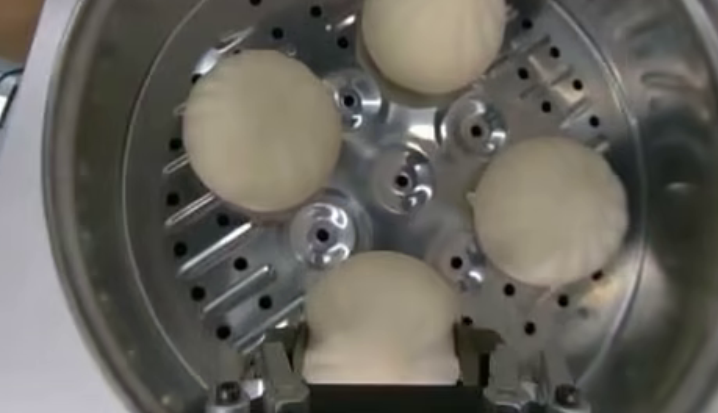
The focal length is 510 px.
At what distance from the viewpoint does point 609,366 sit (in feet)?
0.839

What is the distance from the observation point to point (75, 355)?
0.374 m

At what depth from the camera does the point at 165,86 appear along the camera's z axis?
26.0cm

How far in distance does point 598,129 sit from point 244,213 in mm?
197

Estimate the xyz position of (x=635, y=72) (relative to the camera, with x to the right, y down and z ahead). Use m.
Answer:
(0.146, -0.071, 0.271)

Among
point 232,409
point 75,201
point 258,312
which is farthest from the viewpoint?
point 258,312

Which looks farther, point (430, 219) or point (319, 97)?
point (430, 219)

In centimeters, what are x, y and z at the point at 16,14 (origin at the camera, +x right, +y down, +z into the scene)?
(-78.0, -43.6, 115.8)

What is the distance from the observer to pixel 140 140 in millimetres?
249

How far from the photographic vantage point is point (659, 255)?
259 millimetres

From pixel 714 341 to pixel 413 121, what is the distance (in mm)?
167

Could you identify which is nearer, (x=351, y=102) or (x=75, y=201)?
(x=75, y=201)

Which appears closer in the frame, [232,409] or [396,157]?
[232,409]

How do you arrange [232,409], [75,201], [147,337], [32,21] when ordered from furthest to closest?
[32,21]
[147,337]
[75,201]
[232,409]

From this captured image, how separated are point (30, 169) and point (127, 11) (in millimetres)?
244

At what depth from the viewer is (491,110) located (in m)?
0.280

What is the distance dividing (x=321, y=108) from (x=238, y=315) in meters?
0.108

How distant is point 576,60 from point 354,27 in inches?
4.95

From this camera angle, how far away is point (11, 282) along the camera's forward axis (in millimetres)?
378

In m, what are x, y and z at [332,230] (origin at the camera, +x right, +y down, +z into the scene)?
(-0.014, 0.012, 0.261)

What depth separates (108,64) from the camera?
0.710 ft

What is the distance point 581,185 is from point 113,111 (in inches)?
8.42

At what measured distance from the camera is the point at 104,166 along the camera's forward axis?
22.0 centimetres
